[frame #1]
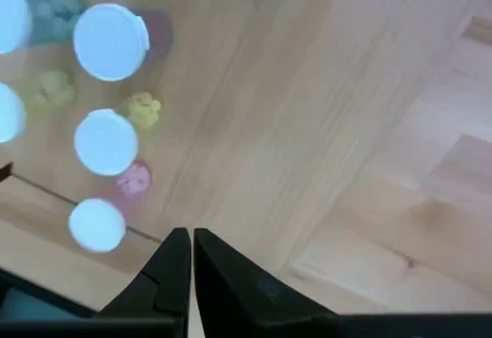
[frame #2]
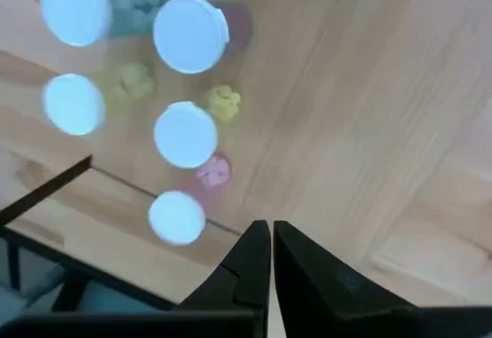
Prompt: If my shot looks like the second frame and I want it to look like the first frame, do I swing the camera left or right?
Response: right

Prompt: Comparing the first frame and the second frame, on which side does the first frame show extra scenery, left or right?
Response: right

